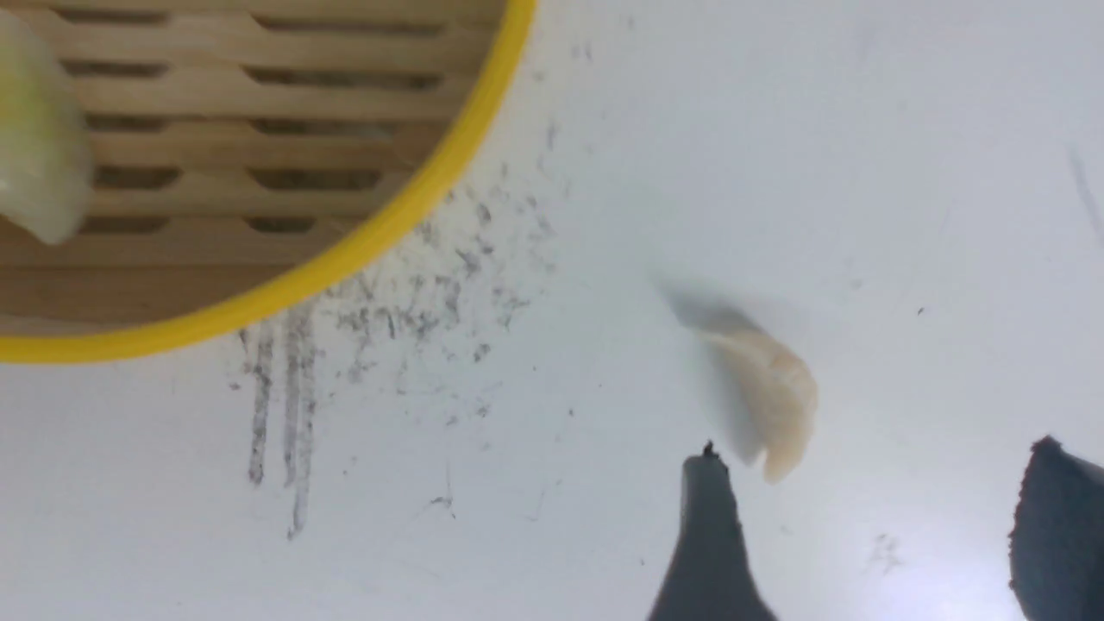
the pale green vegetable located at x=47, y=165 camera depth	20.0 cm.
